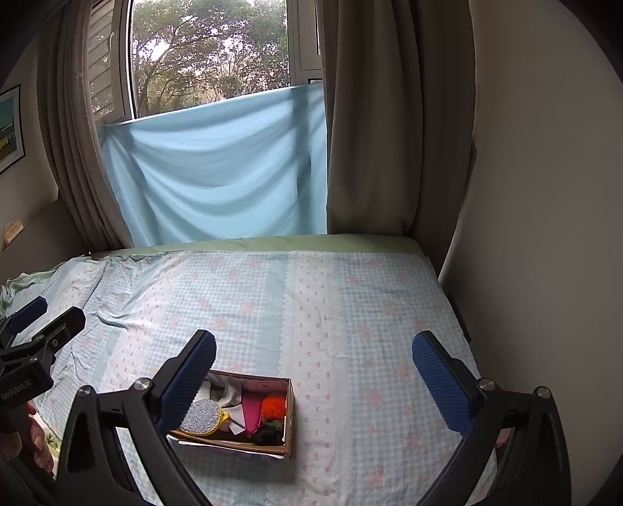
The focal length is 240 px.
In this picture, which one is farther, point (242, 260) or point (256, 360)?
point (242, 260)

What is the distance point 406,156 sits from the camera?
2.370 ft

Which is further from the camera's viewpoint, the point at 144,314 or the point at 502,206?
the point at 144,314

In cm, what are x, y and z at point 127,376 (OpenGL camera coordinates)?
(-54.4, -33.1, -49.2)

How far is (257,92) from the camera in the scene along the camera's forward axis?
2.590 ft

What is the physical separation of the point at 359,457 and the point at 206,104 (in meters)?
1.298

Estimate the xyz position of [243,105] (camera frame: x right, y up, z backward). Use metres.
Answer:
(-0.283, 0.667, -0.808)

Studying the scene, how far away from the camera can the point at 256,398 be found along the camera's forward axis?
45.4 cm

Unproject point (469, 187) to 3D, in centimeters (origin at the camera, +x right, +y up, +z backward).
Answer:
(59.7, 29.4, -72.2)

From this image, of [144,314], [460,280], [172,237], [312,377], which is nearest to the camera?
[312,377]

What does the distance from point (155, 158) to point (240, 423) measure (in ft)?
3.876

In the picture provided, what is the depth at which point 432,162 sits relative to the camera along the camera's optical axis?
73.2 cm

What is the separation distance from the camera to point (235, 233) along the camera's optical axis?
1.184 m

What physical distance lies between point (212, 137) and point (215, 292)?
68.0 centimetres

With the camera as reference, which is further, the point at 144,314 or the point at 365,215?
the point at 365,215

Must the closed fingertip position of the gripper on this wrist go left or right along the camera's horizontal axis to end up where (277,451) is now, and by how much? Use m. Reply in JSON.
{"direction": "left", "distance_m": 0.060}

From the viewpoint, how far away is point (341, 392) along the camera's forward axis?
0.493m

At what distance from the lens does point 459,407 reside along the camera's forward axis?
0.066 metres

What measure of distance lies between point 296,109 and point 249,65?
0.328m

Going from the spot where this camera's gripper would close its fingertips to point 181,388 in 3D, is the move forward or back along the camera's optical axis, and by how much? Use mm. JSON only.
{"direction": "back", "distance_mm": 54}

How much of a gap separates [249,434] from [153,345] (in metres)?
0.415

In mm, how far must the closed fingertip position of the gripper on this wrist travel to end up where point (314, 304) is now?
571

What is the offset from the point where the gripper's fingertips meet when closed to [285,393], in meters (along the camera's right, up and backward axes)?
(-0.056, -0.239, -0.328)

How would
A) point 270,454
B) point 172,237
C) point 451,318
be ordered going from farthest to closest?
point 172,237, point 451,318, point 270,454

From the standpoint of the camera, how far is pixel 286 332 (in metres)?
0.626

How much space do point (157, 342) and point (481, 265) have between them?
109.8 cm

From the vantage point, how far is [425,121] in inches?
25.58
